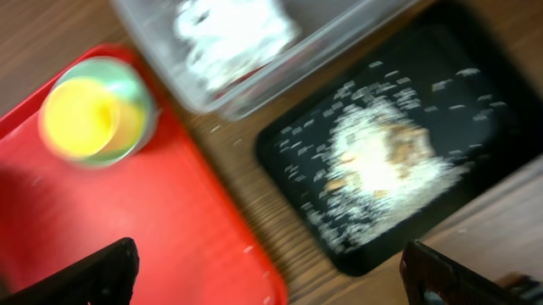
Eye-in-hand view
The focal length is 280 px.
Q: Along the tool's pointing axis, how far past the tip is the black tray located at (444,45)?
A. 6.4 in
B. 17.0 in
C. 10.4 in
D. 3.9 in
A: C
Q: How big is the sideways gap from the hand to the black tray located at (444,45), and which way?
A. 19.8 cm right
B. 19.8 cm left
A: A
